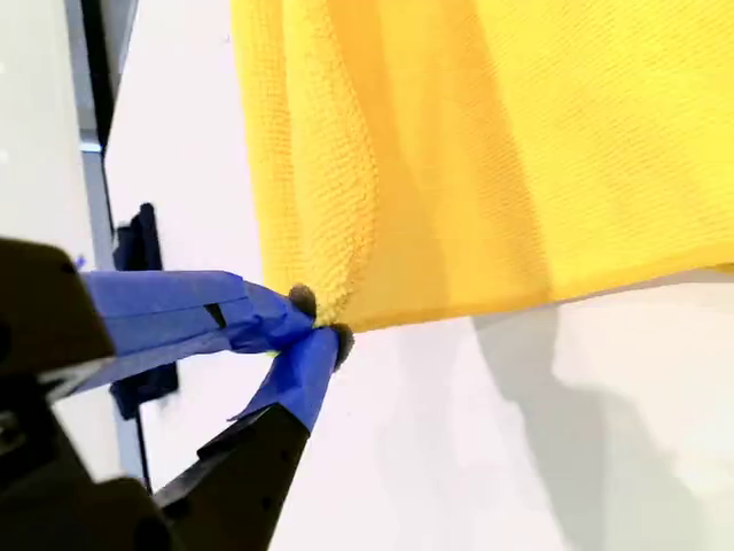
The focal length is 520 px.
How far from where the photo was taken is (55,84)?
3.245 ft

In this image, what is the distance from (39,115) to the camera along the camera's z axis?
960 millimetres

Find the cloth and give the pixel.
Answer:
(482, 150)

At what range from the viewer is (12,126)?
0.922m

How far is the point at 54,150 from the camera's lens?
97.1 centimetres

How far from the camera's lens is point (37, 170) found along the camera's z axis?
943mm

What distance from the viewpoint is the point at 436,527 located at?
250mm

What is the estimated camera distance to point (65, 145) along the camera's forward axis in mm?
987
